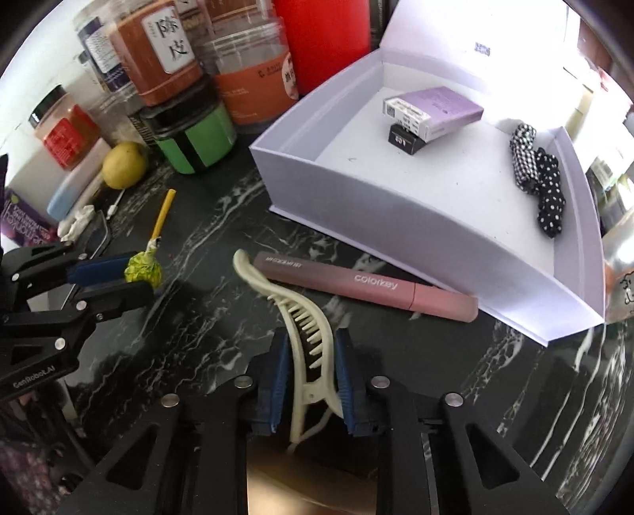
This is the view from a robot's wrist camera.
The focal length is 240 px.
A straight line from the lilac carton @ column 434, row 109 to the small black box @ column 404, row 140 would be 0.04 metres long.
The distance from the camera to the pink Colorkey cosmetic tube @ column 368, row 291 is 0.12 metres.
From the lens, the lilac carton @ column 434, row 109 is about 0.14 metres away.
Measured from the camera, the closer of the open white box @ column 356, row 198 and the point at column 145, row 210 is the open white box @ column 356, row 198.
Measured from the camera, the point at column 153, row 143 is 0.20 metres away.
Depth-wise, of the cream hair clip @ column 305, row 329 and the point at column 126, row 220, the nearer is the cream hair clip @ column 305, row 329.
